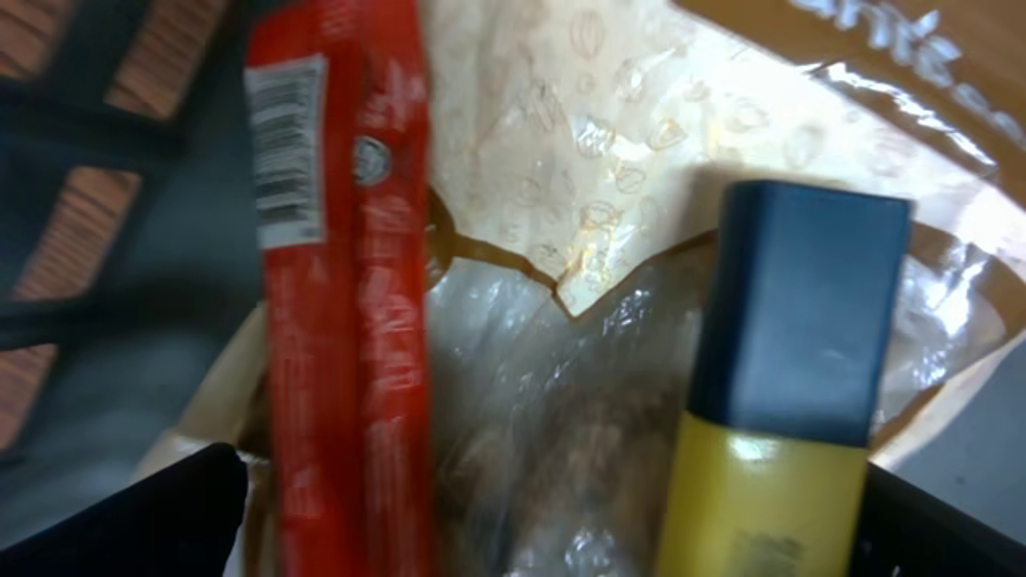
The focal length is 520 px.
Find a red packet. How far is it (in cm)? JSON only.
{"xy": [332, 61], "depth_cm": 7.5}
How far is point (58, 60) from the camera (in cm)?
6.8
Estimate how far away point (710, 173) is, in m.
0.082
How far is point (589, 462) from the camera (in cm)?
8.4
